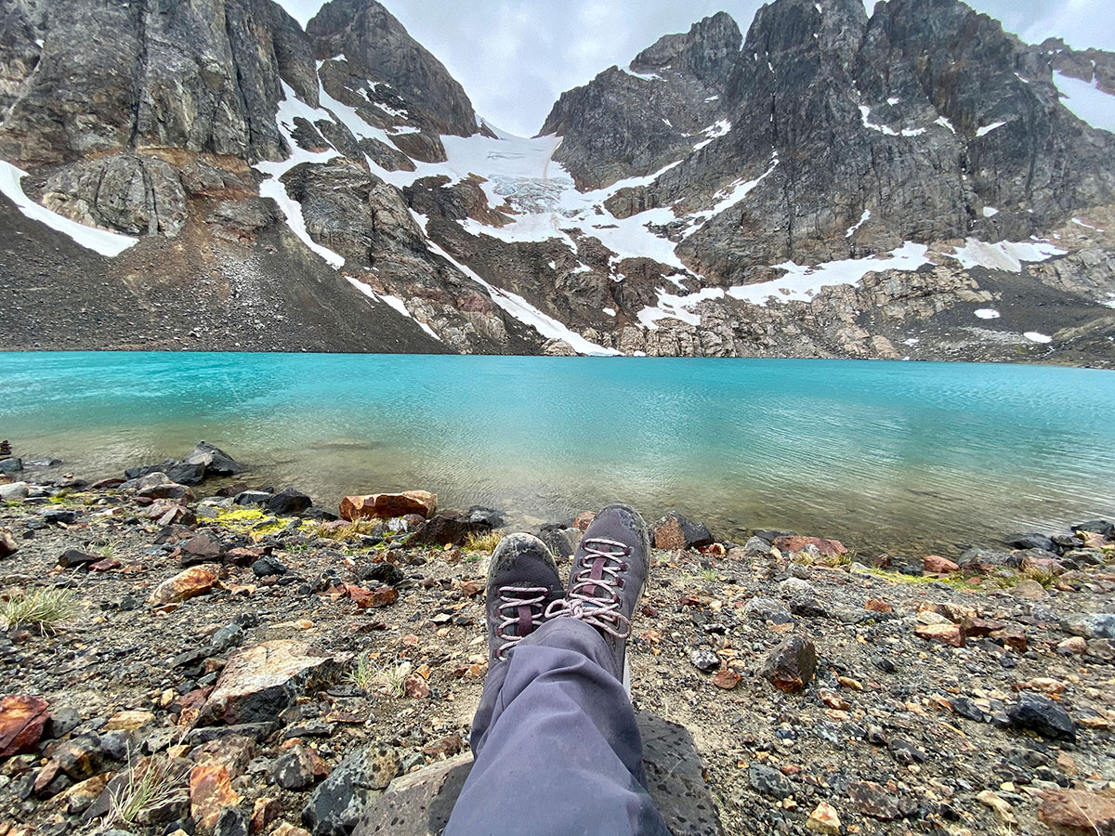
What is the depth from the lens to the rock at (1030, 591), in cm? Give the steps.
Edges: (1011, 590), (1048, 592)
Physical size parallel to the image plane ≈ 34.1 cm
Apparent size = sqrt((1048 - 1011)^2 + (592 - 590)^2) = 37 px
Focal length ≈ 460 px
Distance from the camera = focal length * physical size / apparent size = 460 * 34.1 / 37 = 423.9 cm
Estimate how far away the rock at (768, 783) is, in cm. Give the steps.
Edges: (748, 774), (793, 790)
Physical size parallel to the image plane ≈ 18.3 cm
Apparent size = sqrt((793 - 748)^2 + (790 - 774)^2) = 48 px
Distance from the camera = focal length * physical size / apparent size = 460 * 18.3 / 48 = 175.4 cm
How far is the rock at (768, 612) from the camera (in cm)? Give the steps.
Edges: (744, 606), (793, 619)
Physical size parallel to the image plane ≈ 36.2 cm
Apparent size = sqrt((793 - 744)^2 + (619 - 606)^2) = 51 px
Distance from the camera = focal length * physical size / apparent size = 460 * 36.2 / 51 = 326.5 cm
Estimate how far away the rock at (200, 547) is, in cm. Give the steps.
Edges: (180, 550), (225, 550)
Physical size parallel to the image plane ≈ 38.6 cm
Apparent size = 225 - 180 = 45 px
Distance from the camera = focal length * physical size / apparent size = 460 * 38.6 / 45 = 394.6 cm
